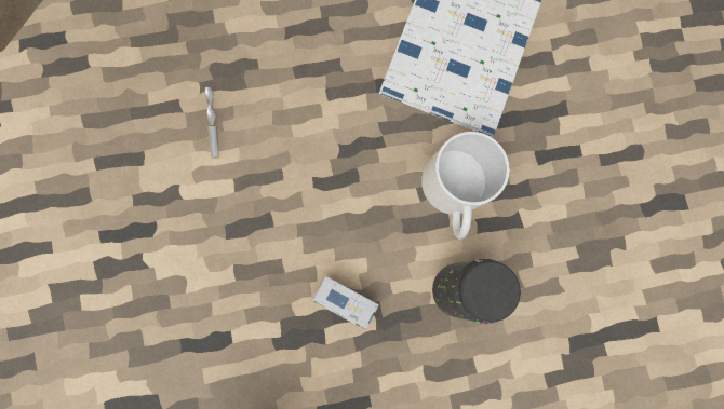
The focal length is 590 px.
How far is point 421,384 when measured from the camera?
0.738 meters

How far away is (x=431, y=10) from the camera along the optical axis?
793mm

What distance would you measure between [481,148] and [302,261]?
0.267 m

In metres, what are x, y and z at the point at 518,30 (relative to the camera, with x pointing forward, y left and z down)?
(0.799, -0.211, -0.235)

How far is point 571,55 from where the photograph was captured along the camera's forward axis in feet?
2.673

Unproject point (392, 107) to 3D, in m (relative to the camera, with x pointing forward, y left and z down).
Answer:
(0.785, -0.041, -0.129)

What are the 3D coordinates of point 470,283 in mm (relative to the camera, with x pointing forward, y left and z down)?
(612, -113, 82)

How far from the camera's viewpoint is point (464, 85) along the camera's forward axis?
2.565 feet

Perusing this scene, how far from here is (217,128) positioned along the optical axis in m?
0.763

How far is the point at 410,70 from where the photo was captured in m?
0.779

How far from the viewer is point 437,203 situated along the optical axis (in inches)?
29.37

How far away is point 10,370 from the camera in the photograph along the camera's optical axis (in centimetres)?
70.3

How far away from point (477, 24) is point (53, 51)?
0.556 meters

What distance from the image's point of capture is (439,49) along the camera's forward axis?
0.786 meters
